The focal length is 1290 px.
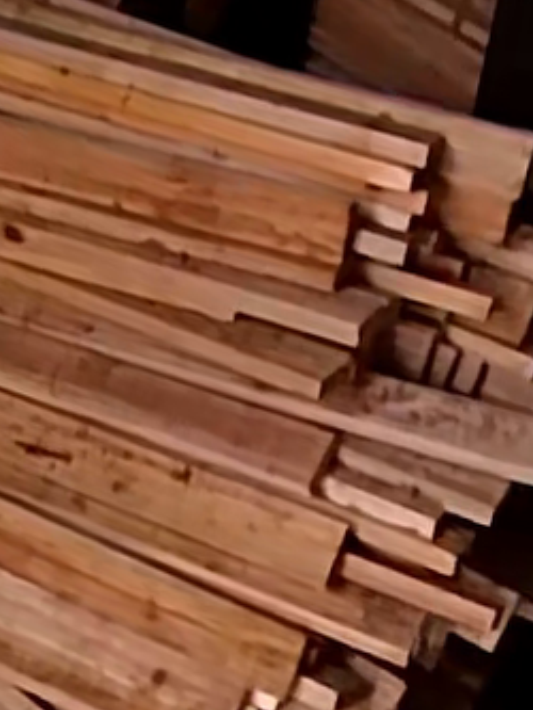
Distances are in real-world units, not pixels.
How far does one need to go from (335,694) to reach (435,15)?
132.9 centimetres

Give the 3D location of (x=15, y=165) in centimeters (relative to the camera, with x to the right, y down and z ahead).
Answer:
(-22.4, -17.0, 113.2)

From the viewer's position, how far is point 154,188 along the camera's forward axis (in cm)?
108.7

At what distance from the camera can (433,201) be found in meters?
1.071

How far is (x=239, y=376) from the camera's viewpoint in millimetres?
1037

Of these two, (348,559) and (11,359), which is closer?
(348,559)

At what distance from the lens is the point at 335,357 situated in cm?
102.4

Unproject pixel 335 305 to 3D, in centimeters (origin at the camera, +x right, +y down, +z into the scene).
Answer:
(5.4, -3.9, 101.9)

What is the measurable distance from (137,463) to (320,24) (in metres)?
1.341

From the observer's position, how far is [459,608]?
39.43 inches

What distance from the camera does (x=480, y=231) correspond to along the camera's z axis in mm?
1085

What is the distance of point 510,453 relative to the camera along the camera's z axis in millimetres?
1019

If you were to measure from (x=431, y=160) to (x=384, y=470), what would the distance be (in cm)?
25.2

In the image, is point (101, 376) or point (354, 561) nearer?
point (354, 561)

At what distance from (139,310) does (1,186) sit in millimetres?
180

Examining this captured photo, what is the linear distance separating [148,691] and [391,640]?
0.643 ft

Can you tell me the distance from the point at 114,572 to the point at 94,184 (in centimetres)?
33.2

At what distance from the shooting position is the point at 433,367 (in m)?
1.143

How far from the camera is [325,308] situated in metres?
1.012

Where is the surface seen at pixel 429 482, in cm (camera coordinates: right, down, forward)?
(12.7, 10.0, 103.1)

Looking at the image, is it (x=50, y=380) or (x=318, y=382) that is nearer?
(x=318, y=382)
